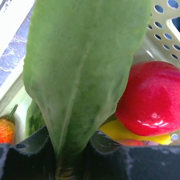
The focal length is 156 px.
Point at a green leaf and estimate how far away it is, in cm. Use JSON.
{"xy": [77, 71], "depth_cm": 5.9}
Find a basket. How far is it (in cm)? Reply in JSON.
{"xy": [168, 24], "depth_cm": 12.8}
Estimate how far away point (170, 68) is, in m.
0.136
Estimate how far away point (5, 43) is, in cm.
18.1
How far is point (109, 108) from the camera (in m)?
0.072
